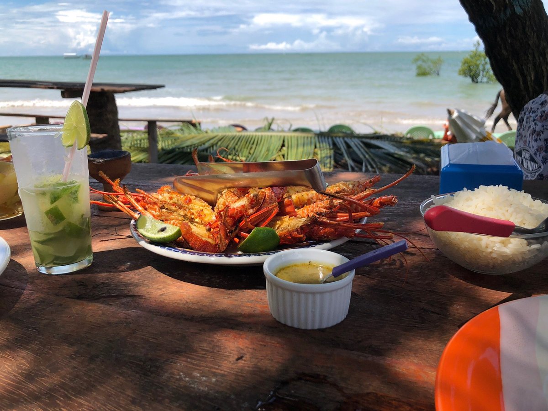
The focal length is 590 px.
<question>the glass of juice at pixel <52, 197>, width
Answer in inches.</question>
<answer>2.7 in</answer>
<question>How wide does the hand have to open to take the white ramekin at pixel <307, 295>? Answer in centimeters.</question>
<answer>8.3 cm</answer>
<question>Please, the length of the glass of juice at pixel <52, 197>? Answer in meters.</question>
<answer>0.152 m</answer>
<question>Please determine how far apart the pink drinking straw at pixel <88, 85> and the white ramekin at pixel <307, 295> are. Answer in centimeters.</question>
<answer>28.8 cm</answer>
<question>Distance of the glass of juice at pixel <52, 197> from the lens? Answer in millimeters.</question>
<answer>588 mm</answer>
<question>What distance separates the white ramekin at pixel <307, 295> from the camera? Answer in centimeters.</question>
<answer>51.0 cm</answer>
